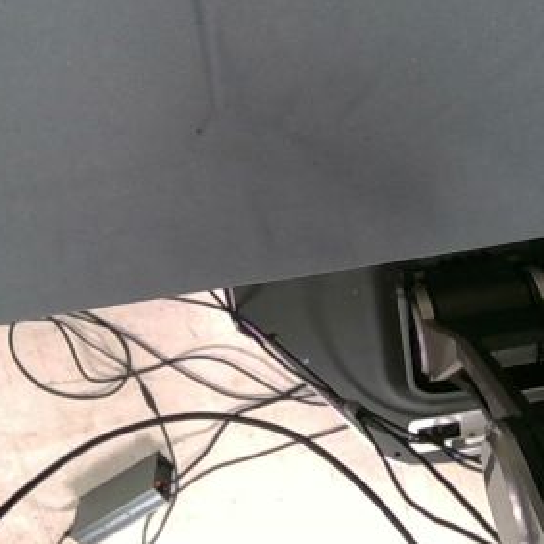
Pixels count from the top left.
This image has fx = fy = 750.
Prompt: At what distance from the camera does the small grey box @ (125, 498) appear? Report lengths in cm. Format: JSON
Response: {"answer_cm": 164.5}

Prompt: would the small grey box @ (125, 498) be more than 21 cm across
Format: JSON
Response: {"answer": false}

